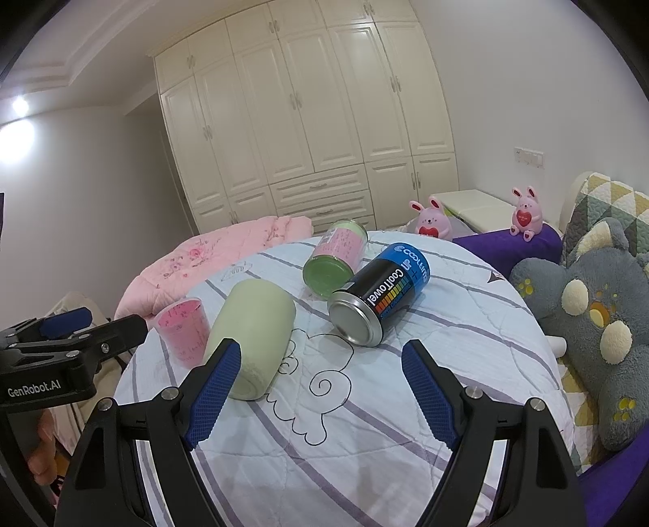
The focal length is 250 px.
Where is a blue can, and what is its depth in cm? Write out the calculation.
Pixel: (388, 284)
Edges: (361, 269), (397, 312)
Size in the image = sqrt((397 - 361)^2 + (312 - 269)^2) = 56 px
Actual size ≈ 5.4 cm
Distance from the camera = focal length * actual size / size in the image = 250 * 5.4 / 56 = 24.1 cm
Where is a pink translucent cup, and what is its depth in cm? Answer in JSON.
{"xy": [181, 324], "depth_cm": 22.9}
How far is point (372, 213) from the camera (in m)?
2.021
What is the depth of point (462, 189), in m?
1.775
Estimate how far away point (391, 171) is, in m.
1.837
